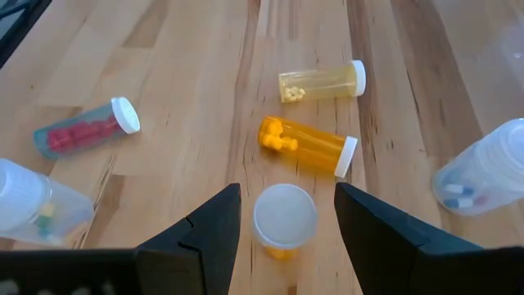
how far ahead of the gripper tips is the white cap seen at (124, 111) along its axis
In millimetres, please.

Roughly 85 millimetres ahead of the tips.

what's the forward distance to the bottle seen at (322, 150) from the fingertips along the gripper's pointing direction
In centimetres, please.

Estimated 6.4 centimetres.

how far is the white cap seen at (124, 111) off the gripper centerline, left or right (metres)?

For the white cap seen at (124, 111): 0.110 metres to the left.

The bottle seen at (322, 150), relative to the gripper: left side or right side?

My answer: right.

